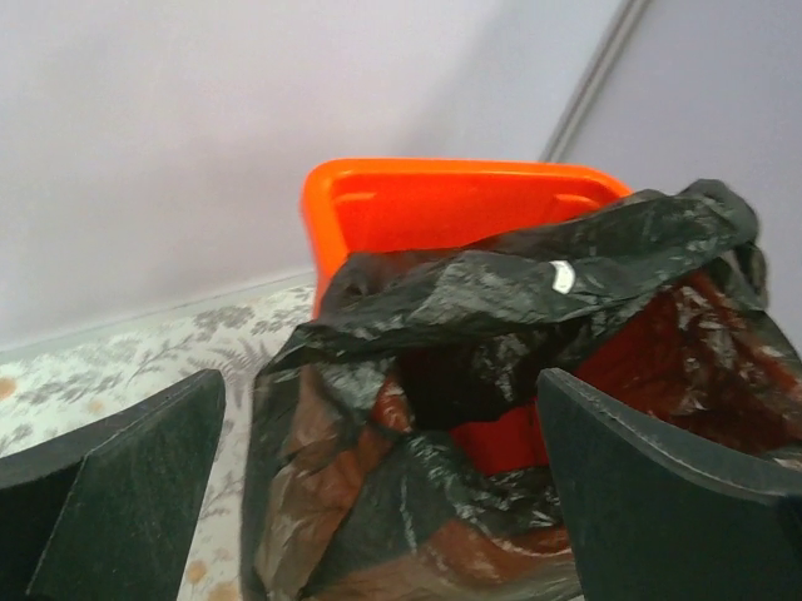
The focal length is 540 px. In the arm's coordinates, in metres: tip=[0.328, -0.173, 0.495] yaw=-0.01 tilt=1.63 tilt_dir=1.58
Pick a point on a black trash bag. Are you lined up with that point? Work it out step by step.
Black trash bag: pixel (367, 537)
Going straight down, the gripper lands at: (315, 540)
Offset right in the image ≈ 0.023 m
Offset up in the image ≈ 0.001 m
Image right, in the arm's axes = (cos(yaw), sin(yaw)) = (cos(-0.01), sin(-0.01)) = (1.000, -0.010)
Image up, in the arm's axes = (-sin(yaw), cos(yaw)) = (0.010, 1.000)
Move = offset right × image right + offset up × image up = 0.023 × (1.000, -0.010) + 0.001 × (0.010, 1.000) = (0.023, 0.001) m
Target = tip + move = (0.328, -0.173) + (0.023, 0.001) = (0.351, -0.172) m
Distance to move = √(0.023² + 0.001²) = 0.023 m
Lined up (within 0.02 m)? 0.023 ≥ 0.02, so no
